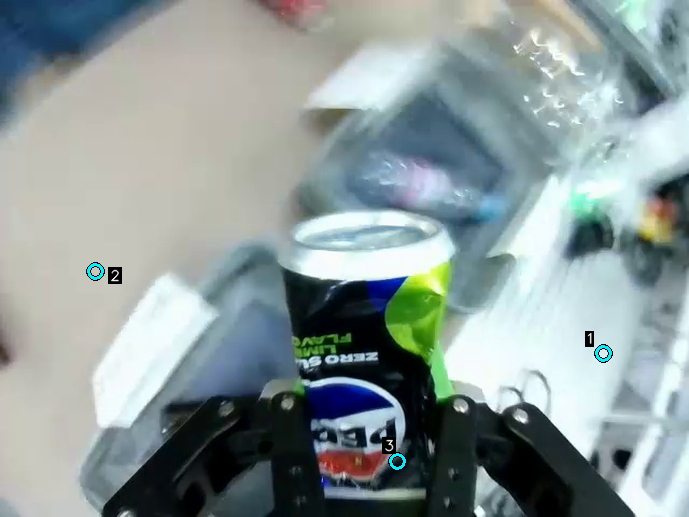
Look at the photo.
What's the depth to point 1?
I'd estimate 692mm.
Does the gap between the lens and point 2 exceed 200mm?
Yes.
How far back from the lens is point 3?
About 117mm.
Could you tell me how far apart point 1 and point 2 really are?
Looks like 900mm.
